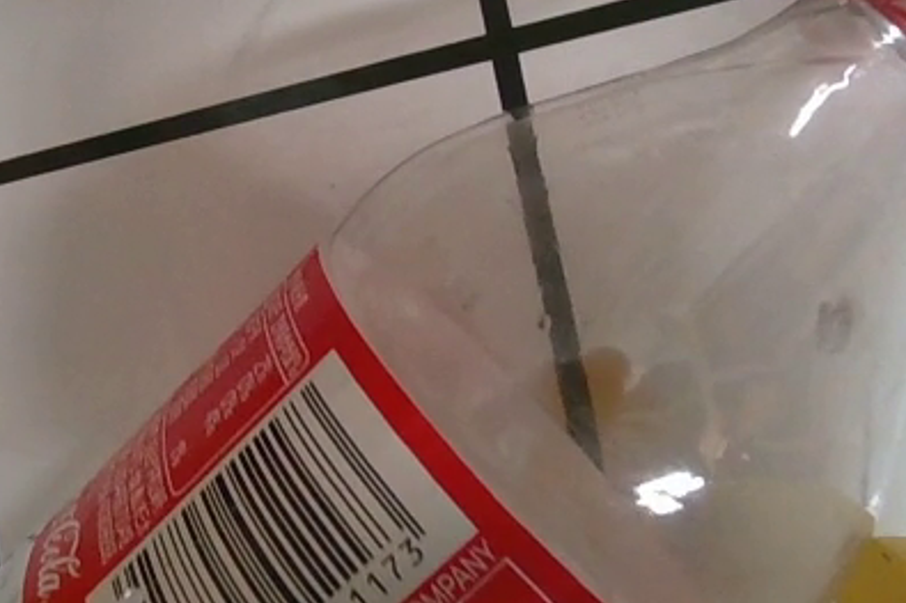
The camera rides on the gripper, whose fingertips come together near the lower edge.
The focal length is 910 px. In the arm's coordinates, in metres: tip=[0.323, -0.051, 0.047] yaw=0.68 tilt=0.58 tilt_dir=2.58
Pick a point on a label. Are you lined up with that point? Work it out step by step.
Label: at (283, 601)
Going straight down, the gripper lands at: (392, 580)
Offset right in the picture: about -0.004 m
Offset up in the picture: about 0.005 m (measured in the arm's xy plane; from this camera angle, the point appears below the landing spot)
Picture right, in the arm's axes = (cos(yaw), sin(yaw)) = (cos(0.68), sin(0.68)) = (0.778, 0.629)
Picture up, in the arm's axes = (-sin(yaw), cos(yaw)) = (-0.629, 0.778)
Move = offset right * picture right + offset up * picture up = -0.004 * (0.778, 0.629) + 0.005 * (-0.629, 0.778) = (-0.006, 0.001) m
Goal = tip + move = (0.323, -0.051) + (-0.006, 0.001) = (0.317, -0.050) m
Length of the move = sqrt((-0.006)^2 + 0.001^2) = 0.006 m
Lined up (within 0.02 m)? 0.006 < 0.02, so yes
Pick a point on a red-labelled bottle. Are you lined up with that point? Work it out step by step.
Red-labelled bottle: at (528, 473)
Going straight down, the gripper lands at: (392, 580)
Offset right in the picture: about 0.015 m
Offset up in the picture: about 0.015 m
Picture right, in the arm's axes = (cos(yaw), sin(yaw)) = (cos(0.68), sin(0.68)) = (0.778, 0.629)
Picture up, in the arm's axes = (-sin(yaw), cos(yaw)) = (-0.629, 0.778)
Move = offset right * picture right + offset up * picture up = 0.015 * (0.778, 0.629) + 0.015 * (-0.629, 0.778) = (0.002, 0.021) m
Goal = tip + move = (0.323, -0.051) + (0.002, 0.021) = (0.325, -0.030) m
Length of the move = sqrt(0.002^2 + 0.021^2) = 0.021 m
Lined up (within 0.02 m)? 0.021 >= 0.02, so no
